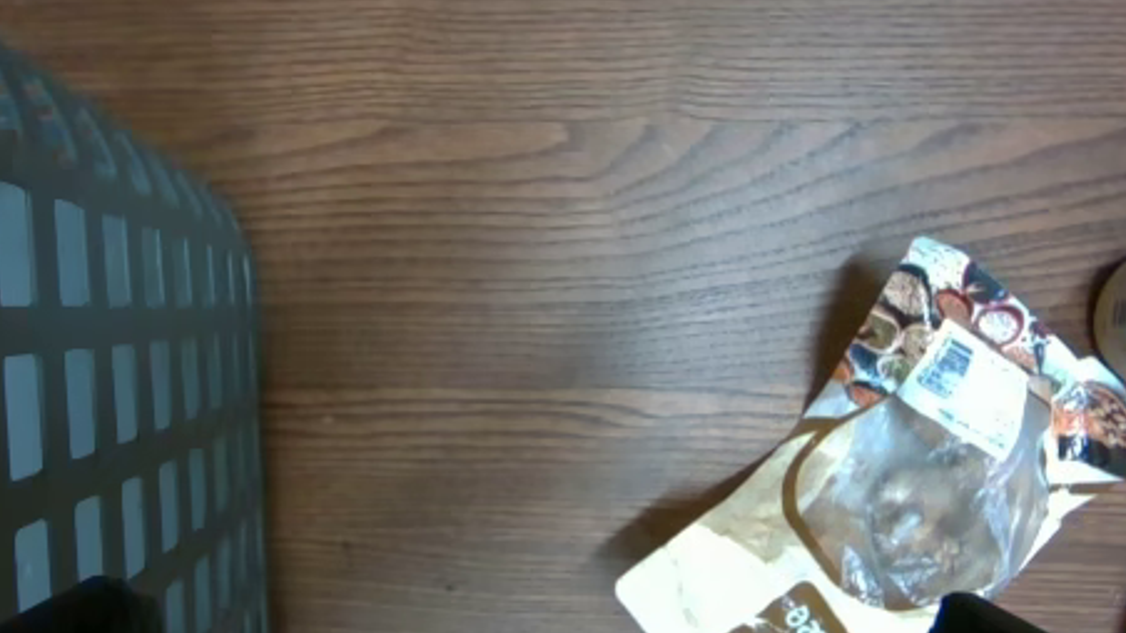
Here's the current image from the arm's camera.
<question>How much is the width of the white label at (965, 387)?</question>
<answer>My estimate is 4.8 cm.</answer>
<question>From the camera, how far is the white label at (965, 387)?</question>
<answer>Its depth is about 32.1 cm.</answer>
